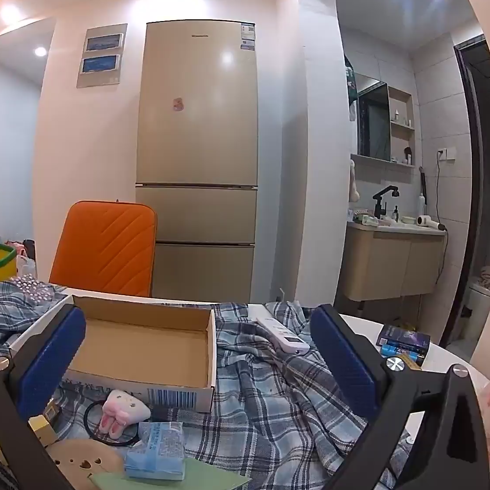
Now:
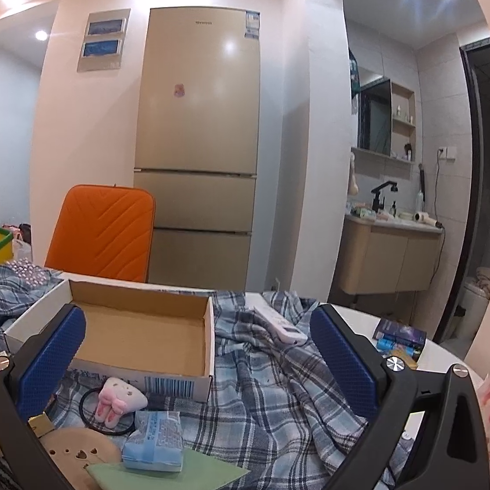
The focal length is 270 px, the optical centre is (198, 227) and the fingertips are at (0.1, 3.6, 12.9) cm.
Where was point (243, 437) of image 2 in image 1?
[245, 446]
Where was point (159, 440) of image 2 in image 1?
[161, 449]
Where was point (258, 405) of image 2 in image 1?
[261, 415]
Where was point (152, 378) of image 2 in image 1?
[155, 390]
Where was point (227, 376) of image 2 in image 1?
[229, 387]
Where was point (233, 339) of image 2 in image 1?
[235, 351]
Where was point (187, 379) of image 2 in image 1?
[189, 390]
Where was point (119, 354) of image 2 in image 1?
[122, 367]
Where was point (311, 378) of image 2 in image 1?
[313, 387]
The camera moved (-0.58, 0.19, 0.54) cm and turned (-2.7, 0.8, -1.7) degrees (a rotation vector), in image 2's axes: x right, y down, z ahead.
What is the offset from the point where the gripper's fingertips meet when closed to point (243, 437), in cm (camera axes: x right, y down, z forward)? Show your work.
Match in image 1: (245, 446)
Lens distortion: too large to triangulate
Estimated depth ≈ 18.3 cm
Right of the camera ≈ 4.0 cm
Down from the camera ≈ 18.6 cm
From the fingertips = (right, down, depth) - fingertips = (4.0, 18.6, 18.3) - (0.1, 3.6, 12.9) = (3.9, 15.0, 5.4) cm
Is that point where the fingertips would close? no
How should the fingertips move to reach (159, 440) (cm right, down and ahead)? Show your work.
Match in image 1: (161, 449)
Lens distortion: too large to triangulate
Estimated depth ≈ 14.4 cm
Right of the camera ≈ -2.7 cm
Down from the camera ≈ 14.9 cm
From the fingertips = (right, down, depth) - fingertips = (-2.7, 14.9, 14.4) - (0.1, 3.6, 12.9) = (-2.8, 11.3, 1.5) cm
Is that point where the fingertips would close? no
